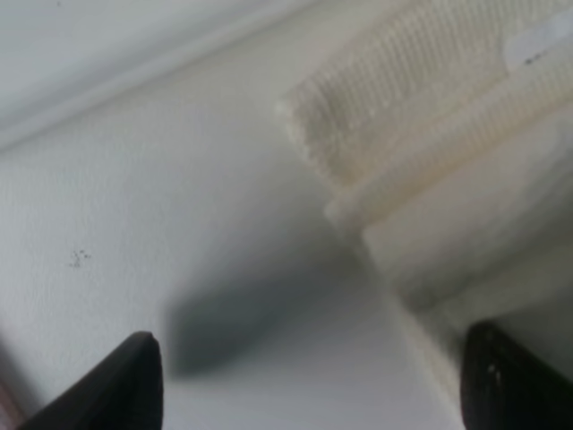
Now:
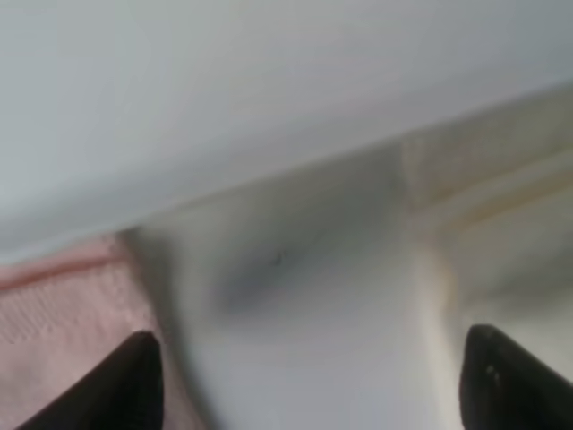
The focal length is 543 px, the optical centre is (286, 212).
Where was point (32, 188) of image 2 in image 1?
out of view
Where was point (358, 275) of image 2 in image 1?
[192, 277]
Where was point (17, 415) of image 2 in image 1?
out of view
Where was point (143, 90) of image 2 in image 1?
out of view
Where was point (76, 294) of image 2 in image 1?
out of view
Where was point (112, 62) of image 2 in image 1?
out of view
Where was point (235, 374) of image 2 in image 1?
hidden
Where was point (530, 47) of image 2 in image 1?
out of view
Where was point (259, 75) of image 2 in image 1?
out of view
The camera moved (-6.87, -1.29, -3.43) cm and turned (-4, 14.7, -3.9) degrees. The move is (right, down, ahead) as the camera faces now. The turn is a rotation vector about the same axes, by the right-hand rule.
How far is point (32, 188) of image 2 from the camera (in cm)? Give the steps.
Same point in image 1: out of view, so can't triangulate
Estimated depth: about 11.5 cm
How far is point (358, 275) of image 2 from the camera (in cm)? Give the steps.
Same point in image 1: (192, 277)
Lens distortion: small
Corrected for the turn = (192, 277) rotated by (4, -14.7, 3.9) degrees = (36, 230)
Disparity in x = 36 - 358 = -322 px
Pixels from centre = 36 - 286 = -250 px
Depth = (focal length * move right - pixels from centre * move ahead) / disparity = (543 * (-6.87) - (-250) * (-3.43)) / (-322) = (-3730.41 - 857.5) / (-322) = -4587.91 / (-322) = 14.2 cm
